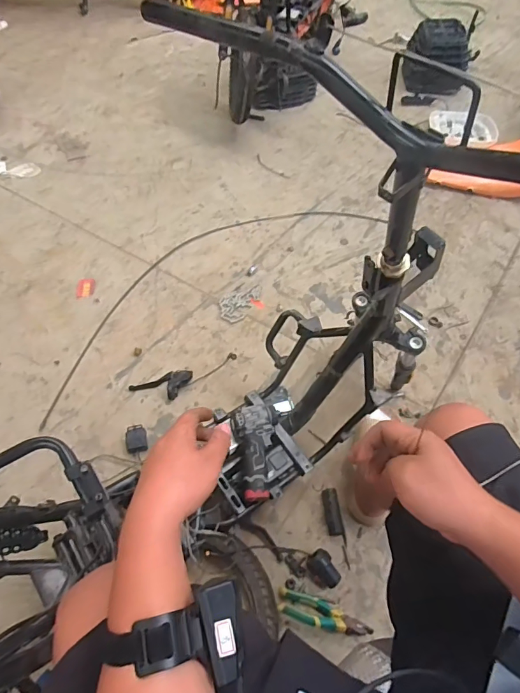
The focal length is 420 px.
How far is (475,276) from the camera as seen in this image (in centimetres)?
142.3

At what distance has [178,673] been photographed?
12.62 inches

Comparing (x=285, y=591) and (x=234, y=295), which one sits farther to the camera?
(x=234, y=295)

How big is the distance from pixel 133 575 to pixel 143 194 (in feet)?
4.84

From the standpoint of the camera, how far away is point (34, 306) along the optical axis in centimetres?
126.3

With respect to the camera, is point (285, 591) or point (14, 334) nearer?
point (285, 591)

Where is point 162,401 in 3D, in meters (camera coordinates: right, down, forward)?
(-0.258, 0.146, 1.112)

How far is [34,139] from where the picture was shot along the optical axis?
5.694 ft

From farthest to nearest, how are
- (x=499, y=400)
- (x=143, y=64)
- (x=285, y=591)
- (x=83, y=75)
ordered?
(x=143, y=64) > (x=83, y=75) > (x=499, y=400) > (x=285, y=591)

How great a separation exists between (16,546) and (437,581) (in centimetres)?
68.6

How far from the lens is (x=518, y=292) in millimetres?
1385

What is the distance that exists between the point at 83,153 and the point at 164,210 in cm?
49.5

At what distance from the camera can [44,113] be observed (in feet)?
6.07

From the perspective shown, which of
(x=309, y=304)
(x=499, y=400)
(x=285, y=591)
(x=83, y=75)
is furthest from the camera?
(x=83, y=75)

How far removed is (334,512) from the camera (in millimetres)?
944

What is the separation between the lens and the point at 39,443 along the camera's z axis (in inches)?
22.73

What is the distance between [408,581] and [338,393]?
70.3 centimetres

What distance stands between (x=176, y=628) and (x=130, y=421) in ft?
2.57

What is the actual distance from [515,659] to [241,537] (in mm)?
654

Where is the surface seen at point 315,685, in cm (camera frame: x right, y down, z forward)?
(5.2, 31.8, 39.5)

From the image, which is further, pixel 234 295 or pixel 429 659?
pixel 234 295

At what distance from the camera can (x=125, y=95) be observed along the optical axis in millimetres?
1892

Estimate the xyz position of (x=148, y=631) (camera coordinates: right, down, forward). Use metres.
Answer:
(-0.084, 0.216, 0.319)
